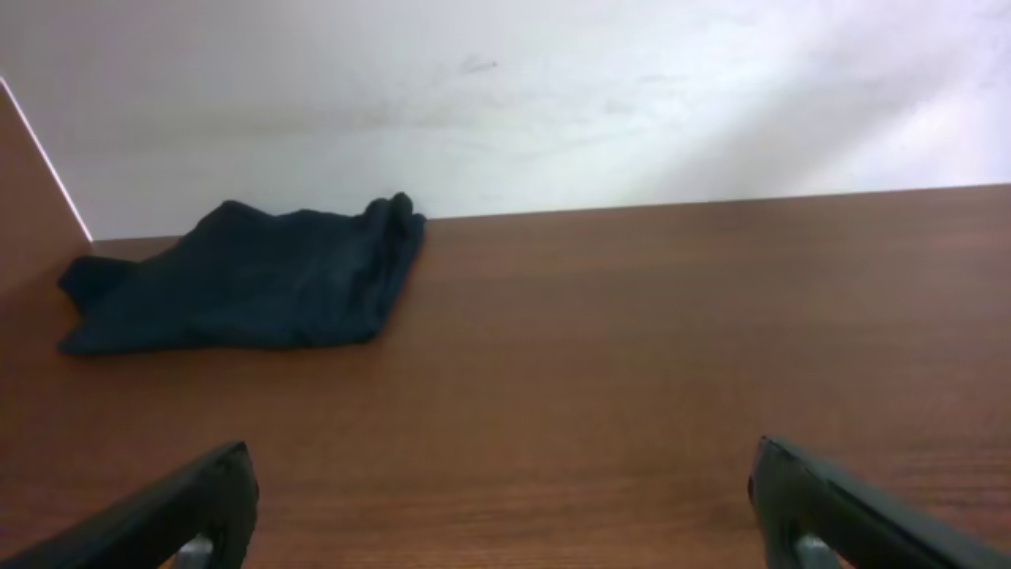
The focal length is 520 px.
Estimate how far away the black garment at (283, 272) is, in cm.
48.1
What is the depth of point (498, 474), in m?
0.305
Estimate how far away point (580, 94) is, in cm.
55.8
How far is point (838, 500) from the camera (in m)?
0.071
